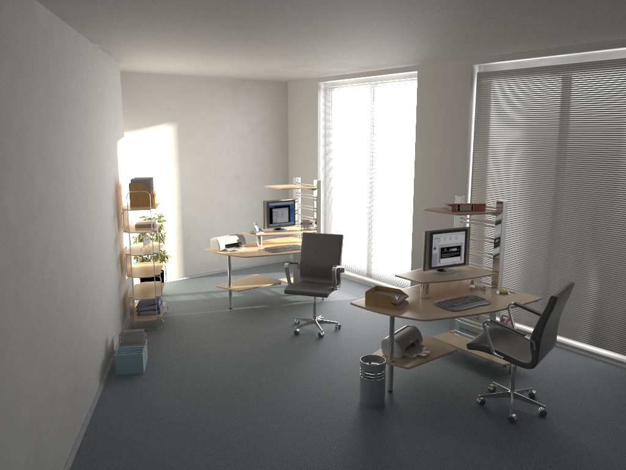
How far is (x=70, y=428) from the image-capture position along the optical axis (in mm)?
3764

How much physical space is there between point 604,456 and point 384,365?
5.37 ft

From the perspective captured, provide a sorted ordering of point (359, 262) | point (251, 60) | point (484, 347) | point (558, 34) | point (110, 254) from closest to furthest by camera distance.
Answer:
point (484, 347), point (558, 34), point (110, 254), point (251, 60), point (359, 262)

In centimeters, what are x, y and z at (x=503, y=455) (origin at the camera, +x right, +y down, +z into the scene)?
(132, 152, 374)

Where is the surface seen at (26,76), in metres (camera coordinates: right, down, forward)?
(-1.65, -0.91, 3.11)

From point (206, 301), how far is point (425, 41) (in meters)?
4.21

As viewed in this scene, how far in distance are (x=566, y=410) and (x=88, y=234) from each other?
13.6 ft

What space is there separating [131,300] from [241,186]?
300cm

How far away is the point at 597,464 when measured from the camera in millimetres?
3640

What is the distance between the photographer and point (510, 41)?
16.1 feet

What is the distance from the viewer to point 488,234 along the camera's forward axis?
246 inches

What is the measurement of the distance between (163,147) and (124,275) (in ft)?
7.50

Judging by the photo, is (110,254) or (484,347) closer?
(484,347)

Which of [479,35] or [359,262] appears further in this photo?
[359,262]

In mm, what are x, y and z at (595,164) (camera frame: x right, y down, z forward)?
(2713, -678, 5202)

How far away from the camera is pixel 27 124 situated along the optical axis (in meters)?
3.10

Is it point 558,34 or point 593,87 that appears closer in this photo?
point 558,34

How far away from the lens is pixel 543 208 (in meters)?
5.68

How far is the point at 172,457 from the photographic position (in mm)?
3726

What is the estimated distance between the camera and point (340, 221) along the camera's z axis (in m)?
8.50

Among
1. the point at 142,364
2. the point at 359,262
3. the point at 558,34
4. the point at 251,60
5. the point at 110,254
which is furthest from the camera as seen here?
the point at 359,262

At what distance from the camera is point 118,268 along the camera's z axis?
5.87 m

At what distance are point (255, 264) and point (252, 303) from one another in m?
2.03
